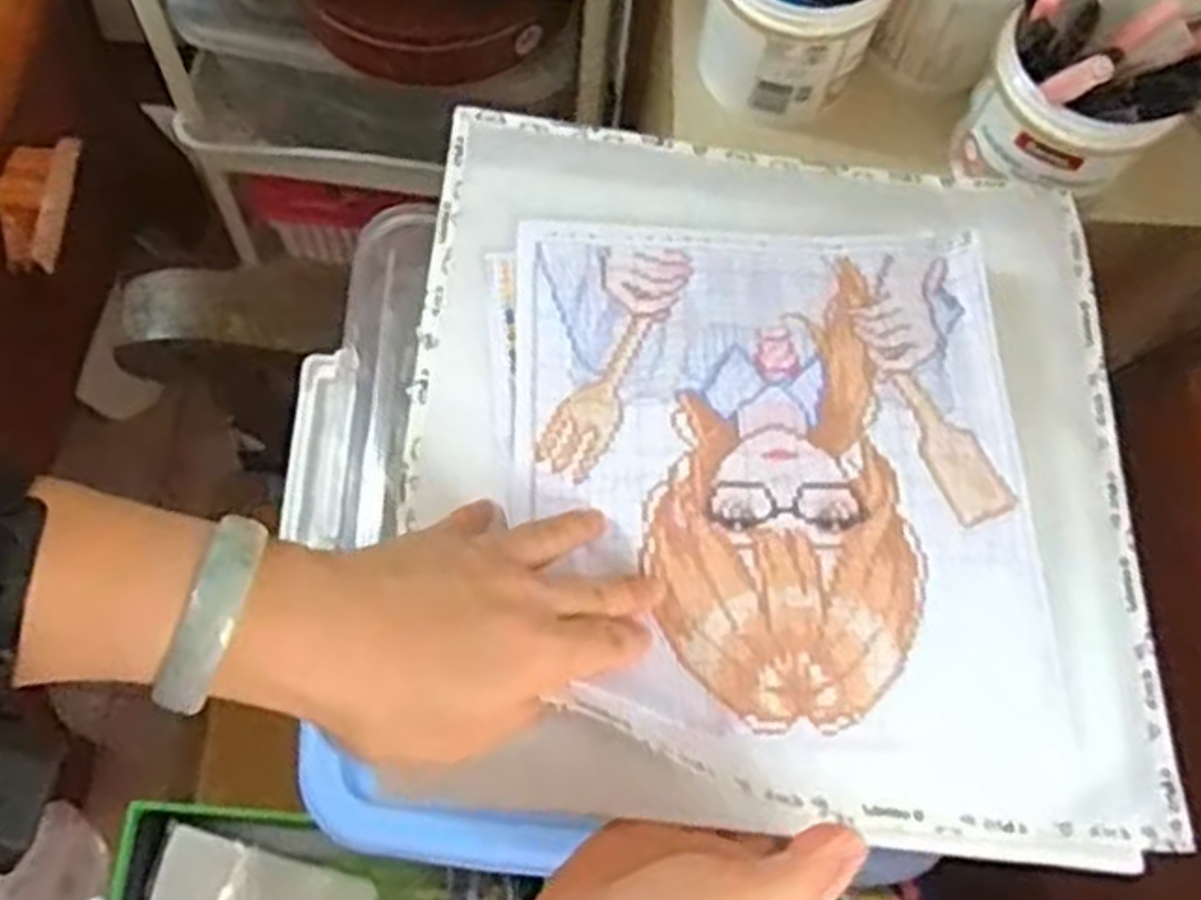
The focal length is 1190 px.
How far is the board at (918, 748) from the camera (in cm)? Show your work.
Edges: (376, 773), (1180, 773)
Physical size ≈ 33.2 cm
Size in pixels = 1180 − 376 = 804 px
Depth = focal length × physical size ÷ size in pixels = 1190 × 33.2 ÷ 804 = 49.1 cm
